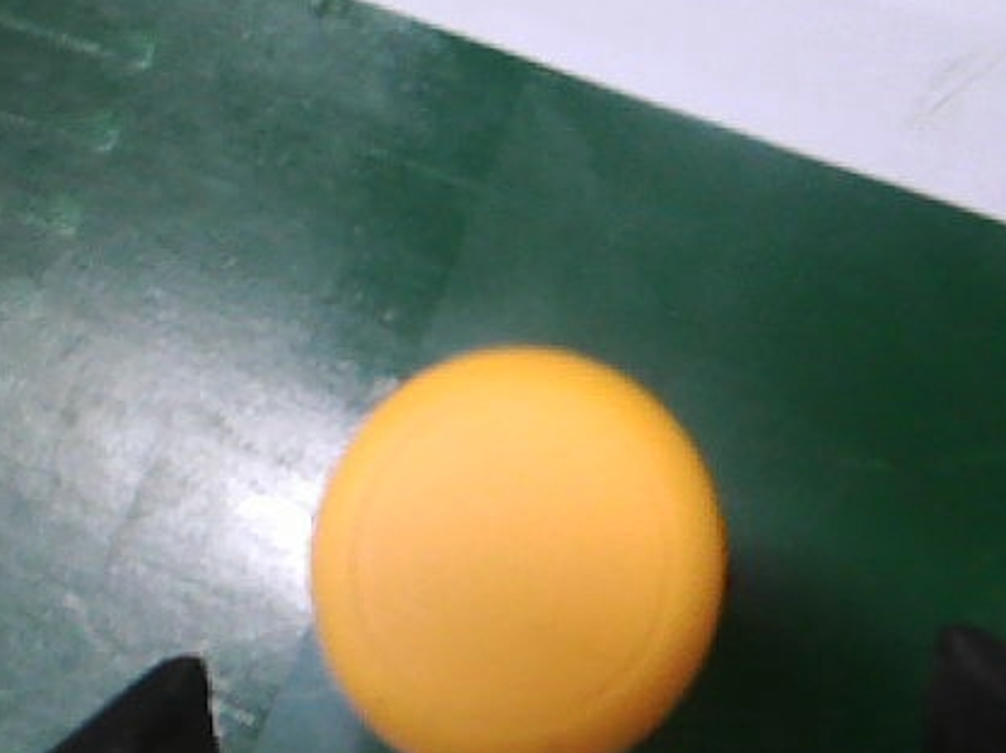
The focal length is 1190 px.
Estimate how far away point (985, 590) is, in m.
0.178
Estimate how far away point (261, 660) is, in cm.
17.9
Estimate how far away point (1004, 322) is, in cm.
18.6
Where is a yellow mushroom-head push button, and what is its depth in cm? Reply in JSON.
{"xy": [515, 549], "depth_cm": 10.1}
